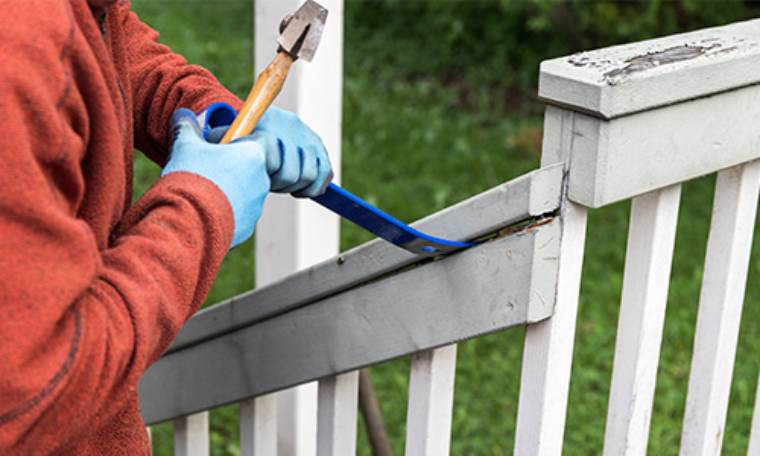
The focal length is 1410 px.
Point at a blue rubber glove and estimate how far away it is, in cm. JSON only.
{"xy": [225, 167], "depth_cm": 144.6}
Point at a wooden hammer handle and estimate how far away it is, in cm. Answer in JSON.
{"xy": [260, 98], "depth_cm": 151.7}
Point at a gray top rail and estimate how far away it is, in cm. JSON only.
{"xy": [368, 306], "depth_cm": 164.2}
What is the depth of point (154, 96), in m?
1.706
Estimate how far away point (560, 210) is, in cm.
147.1
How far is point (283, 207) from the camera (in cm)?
214.7
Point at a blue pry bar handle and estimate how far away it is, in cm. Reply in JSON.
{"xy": [356, 207], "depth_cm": 157.1}
